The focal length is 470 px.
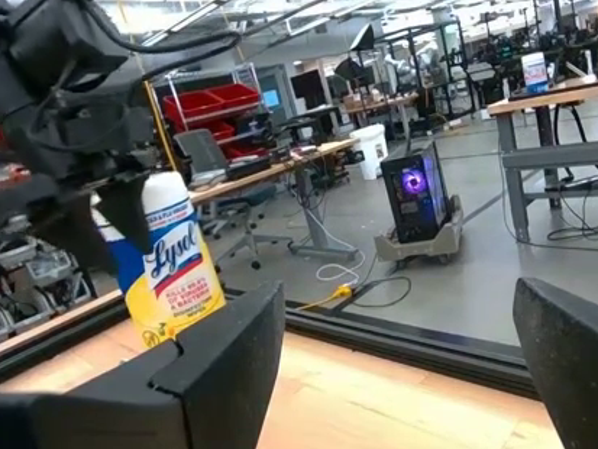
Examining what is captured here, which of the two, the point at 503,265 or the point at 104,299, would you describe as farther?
the point at 503,265

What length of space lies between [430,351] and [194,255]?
28.6cm

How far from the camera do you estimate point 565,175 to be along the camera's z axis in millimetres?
2557

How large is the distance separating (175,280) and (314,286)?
226.6 centimetres

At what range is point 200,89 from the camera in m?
5.02

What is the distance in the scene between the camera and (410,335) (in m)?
0.45

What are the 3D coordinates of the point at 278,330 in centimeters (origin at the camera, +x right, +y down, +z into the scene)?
(-0.4, 2.2, 10.0)

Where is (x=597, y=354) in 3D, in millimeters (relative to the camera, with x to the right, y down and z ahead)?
(48, 21, 71)

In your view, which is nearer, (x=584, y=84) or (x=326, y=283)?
(x=584, y=84)

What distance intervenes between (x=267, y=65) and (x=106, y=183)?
4719 millimetres

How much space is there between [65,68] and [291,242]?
10.101ft

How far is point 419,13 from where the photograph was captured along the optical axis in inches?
185.51

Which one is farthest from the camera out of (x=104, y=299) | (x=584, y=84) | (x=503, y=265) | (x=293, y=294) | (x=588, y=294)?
(x=293, y=294)

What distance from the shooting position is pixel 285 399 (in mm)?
434

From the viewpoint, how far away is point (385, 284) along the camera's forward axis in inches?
98.87

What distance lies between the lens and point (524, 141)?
2.56 m

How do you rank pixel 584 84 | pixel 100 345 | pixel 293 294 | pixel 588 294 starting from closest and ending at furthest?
1. pixel 100 345
2. pixel 584 84
3. pixel 588 294
4. pixel 293 294

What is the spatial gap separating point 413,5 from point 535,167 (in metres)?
3.12

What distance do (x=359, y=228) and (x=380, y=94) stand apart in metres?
1.84

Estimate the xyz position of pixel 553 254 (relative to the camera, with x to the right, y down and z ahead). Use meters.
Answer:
(1.292, 0.151, 2.260)

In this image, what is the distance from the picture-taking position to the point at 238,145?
484.6 cm

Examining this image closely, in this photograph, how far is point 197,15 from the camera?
467.0 centimetres

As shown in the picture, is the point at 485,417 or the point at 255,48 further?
the point at 255,48
